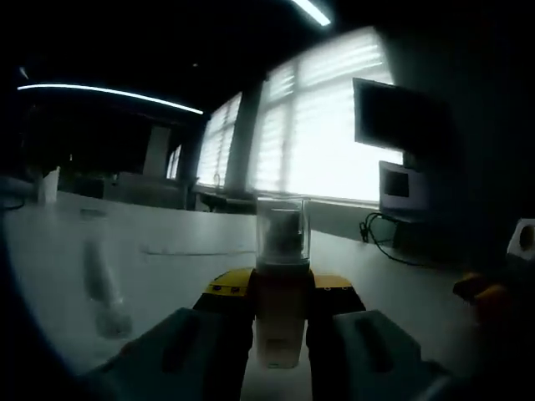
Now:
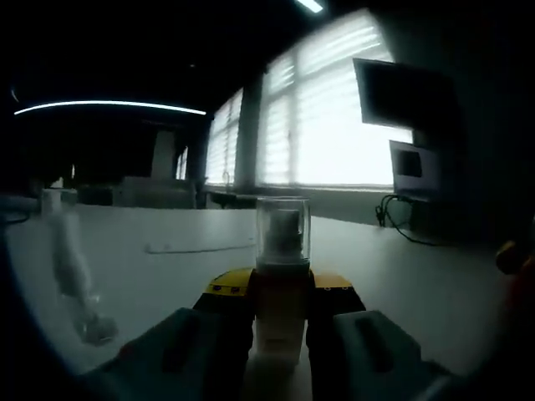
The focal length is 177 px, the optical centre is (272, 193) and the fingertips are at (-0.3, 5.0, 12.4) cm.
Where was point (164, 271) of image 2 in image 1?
[160, 271]
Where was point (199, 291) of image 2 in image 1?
[198, 292]
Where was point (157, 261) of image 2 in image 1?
[153, 261]
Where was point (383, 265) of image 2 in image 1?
[365, 280]
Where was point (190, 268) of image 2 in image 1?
[185, 271]
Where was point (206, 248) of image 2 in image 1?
[199, 252]
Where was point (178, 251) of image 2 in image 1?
[172, 253]
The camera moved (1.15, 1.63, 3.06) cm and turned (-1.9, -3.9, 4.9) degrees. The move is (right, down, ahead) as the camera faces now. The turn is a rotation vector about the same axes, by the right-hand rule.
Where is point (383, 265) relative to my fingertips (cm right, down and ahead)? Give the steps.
Same point in image 1: (365, 280)
Lens distortion: too large to triangulate
Estimated depth ~ 25.5 cm
Right of the camera ~ 20.2 cm
Down from the camera ~ 13.2 cm
From the fingertips = (right, down, depth) - fingertips = (20.2, 13.2, 25.5) - (-0.3, 5.0, 12.4) = (20.5, 8.2, 13.1) cm
If I closed now, would that point be between the fingertips? no
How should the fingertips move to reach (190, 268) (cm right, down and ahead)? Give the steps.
Same point in image 1: (185, 271)
Lens distortion: noticeable, but triangulation still works here
Without the rotation = (185, 271) rotated by (1.9, 3.9, -4.9) degrees = (207, 268)
Parallax in x = 207 - 190 = 17 px
Pixels from centre = 207 - 272 = -65 px
Depth = (focal length * move right - pixels from centre * move ahead) / parallax = (177 * 1.15 - (-65) * 3.06) / 17 = (203.55 - (-198.9)) / 17 = 402.45 / 17 = 23.7 cm
Right of the camera ~ -12.9 cm
Down from the camera ~ 11.9 cm
From the fingertips = (right, down, depth) - fingertips = (-12.9, 11.9, 23.7) - (-0.3, 5.0, 12.4) = (-12.6, 6.9, 11.3) cm
If I closed now, would that point be between the fingertips? no
